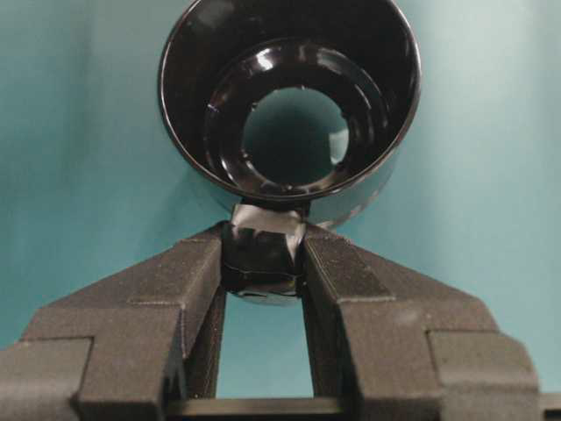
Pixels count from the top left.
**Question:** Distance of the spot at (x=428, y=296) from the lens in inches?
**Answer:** around 3.8 inches

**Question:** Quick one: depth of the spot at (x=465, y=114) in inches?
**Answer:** around 8.9 inches

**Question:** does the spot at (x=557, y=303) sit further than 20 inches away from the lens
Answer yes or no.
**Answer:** no

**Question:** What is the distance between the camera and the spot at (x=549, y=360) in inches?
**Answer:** around 8.0 inches

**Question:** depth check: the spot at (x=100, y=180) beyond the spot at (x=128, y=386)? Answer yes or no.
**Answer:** yes

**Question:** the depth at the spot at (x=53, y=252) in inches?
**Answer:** around 8.8 inches

